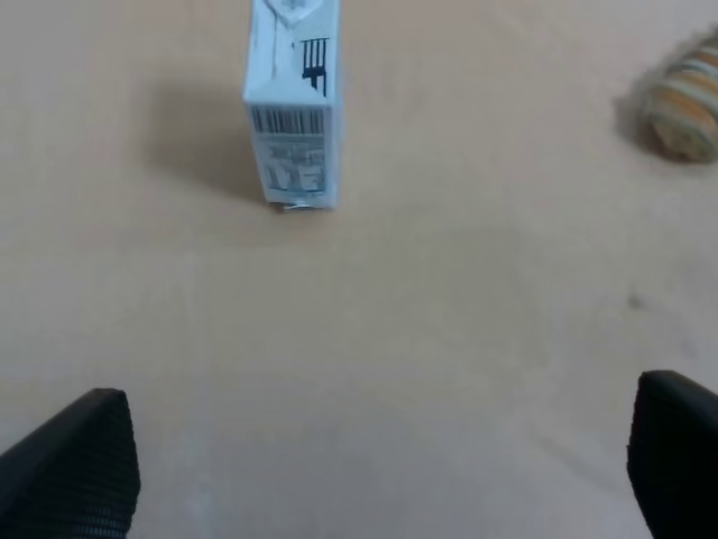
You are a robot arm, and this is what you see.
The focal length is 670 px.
Which one is closer to the lens, the spot at column 94, row 233 or the spot at column 18, row 378, in this image?
Answer: The spot at column 18, row 378.
What's the camera depth reading for the spot at column 669, row 511 in millimeters? No need to be exact.
Answer: ~104 mm.
If you measured straight from the spot at column 669, row 511 to the spot at column 242, row 222 with a ruler, what would you get in millimeters? No need to be exact.
Answer: ~310 mm.
